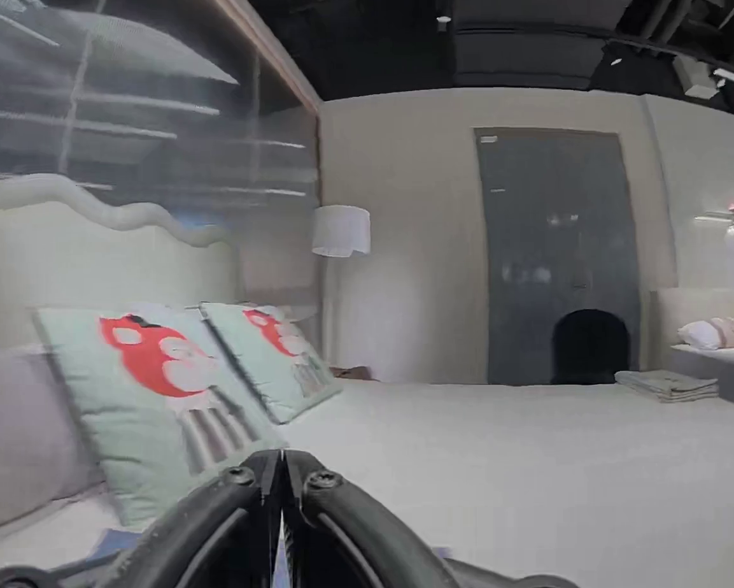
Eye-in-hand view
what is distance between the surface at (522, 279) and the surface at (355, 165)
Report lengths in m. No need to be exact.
Roughly 1.7 m
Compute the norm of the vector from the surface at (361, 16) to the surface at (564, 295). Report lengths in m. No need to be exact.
Roughly 3.2 m
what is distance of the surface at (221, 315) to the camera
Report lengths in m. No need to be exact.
Roughly 1.0 m
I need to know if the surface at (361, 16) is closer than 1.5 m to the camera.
No
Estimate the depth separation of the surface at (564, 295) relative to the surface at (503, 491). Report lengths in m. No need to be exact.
Roughly 2.2 m
